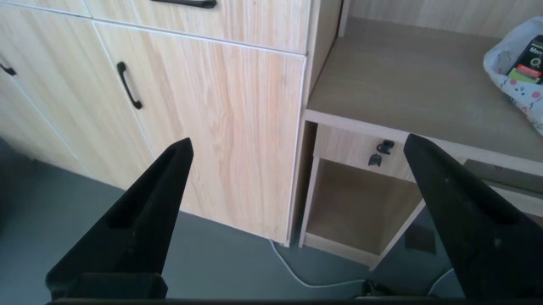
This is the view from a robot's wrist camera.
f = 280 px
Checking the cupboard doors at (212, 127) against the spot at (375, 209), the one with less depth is the cupboard doors at (212, 127).
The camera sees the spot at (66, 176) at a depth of 54 inches.
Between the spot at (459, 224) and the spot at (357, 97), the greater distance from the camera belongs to the spot at (357, 97).
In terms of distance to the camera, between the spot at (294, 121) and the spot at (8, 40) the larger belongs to the spot at (8, 40).
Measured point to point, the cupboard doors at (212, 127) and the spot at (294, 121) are 9 inches apart.
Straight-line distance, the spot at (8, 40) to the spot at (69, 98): 8 inches.
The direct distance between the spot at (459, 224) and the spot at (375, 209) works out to 42 inches.
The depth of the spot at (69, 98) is 33 inches.
